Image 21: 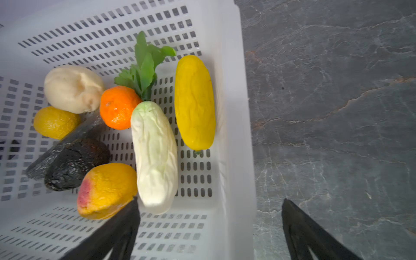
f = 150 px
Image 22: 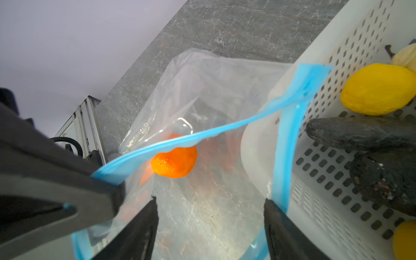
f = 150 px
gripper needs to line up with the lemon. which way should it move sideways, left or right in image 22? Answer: right
